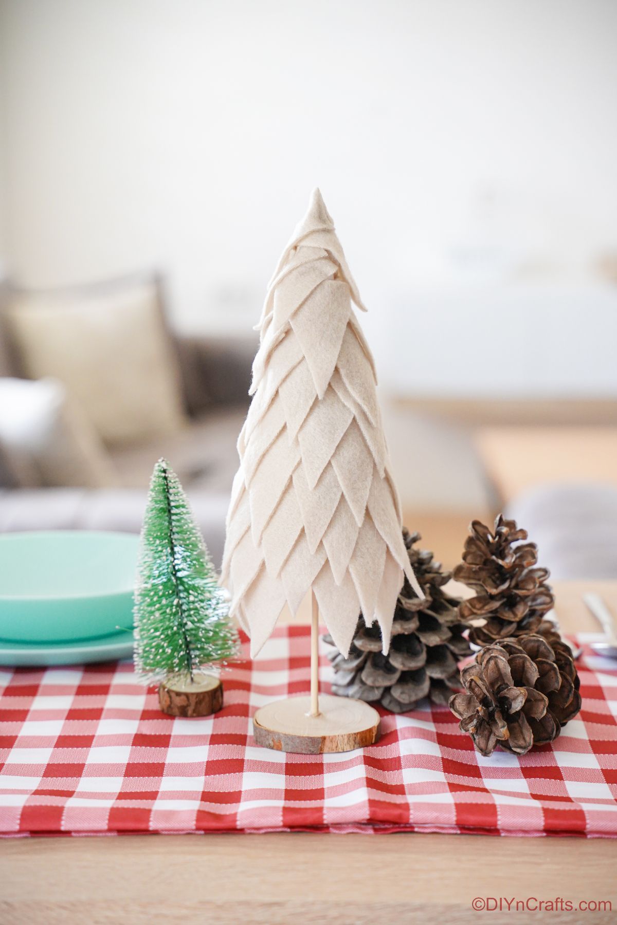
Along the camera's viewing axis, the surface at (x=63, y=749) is 0.85 m out.
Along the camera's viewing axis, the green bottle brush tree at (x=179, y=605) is 0.90 m out.
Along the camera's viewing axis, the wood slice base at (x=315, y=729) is 0.86 m out.
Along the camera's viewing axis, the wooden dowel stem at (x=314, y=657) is 0.86 m out.
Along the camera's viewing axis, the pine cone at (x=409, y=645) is 0.90 m out.
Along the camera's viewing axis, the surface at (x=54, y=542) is 1.11 m out.
